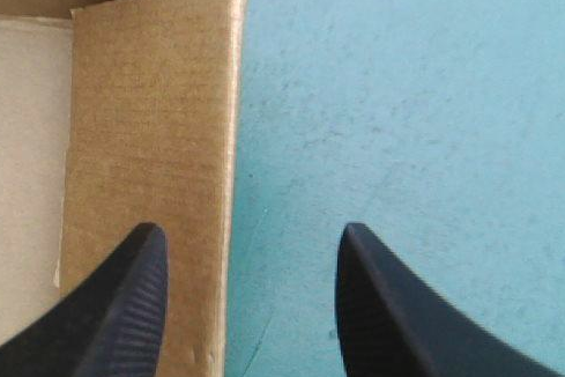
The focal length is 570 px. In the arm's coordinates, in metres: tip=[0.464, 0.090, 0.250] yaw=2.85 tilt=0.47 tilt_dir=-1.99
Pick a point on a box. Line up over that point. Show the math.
Box: pixel (37, 43)
Spot straight below the gripper: (234, 235)
Gap right in the image ≈ -0.092 m
Gap up in the image ≈ 0.081 m
Image right, in the arm's axes = (cos(yaw), sin(yaw)) = (cos(2.85), sin(2.85)) = (-0.958, 0.287)
Image up, in the arm's axes = (-sin(yaw), cos(yaw)) = (-0.287, -0.958)
Move = gap right × image right + gap up × image up = -0.092 × (-0.958, 0.287) + 0.081 × (-0.287, -0.958) = (0.065, -0.104) m
New position = tip + move = (0.464, 0.090) + (0.065, -0.104) = (0.529, -0.014) m
Distance to move = √(0.065² + (-0.104)²) = 0.123 m
Lined up already (within 0.02 m)? 0.123 ≥ 0.02, so no
